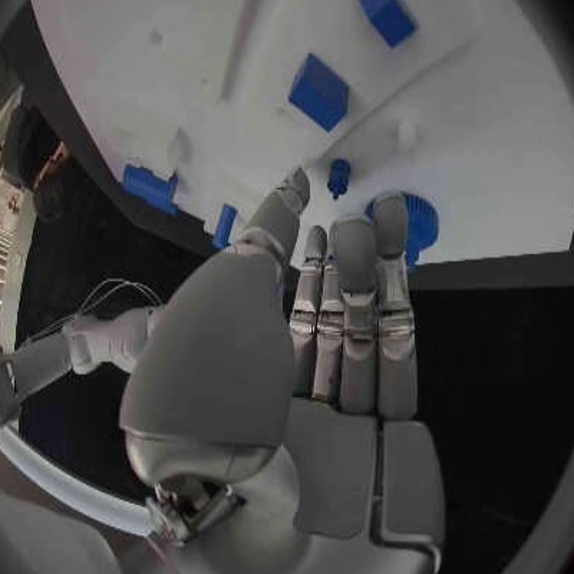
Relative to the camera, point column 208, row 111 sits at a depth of 10 cm.
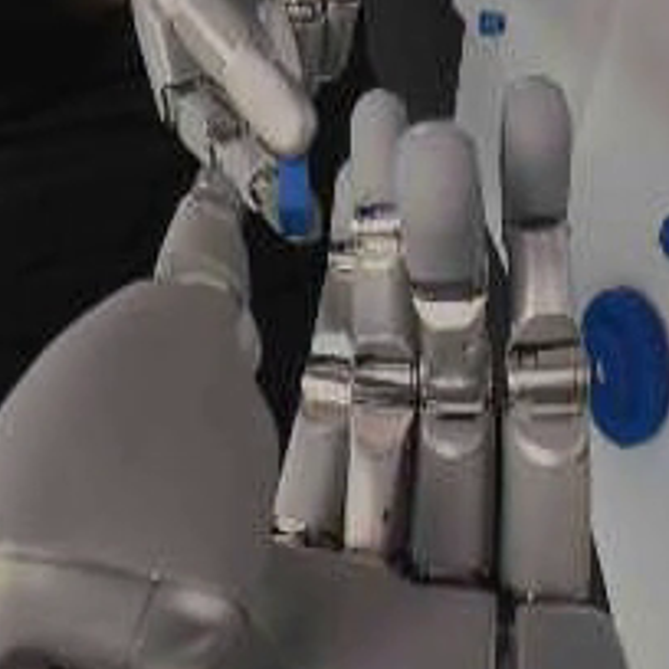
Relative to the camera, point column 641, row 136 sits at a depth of 16 cm.
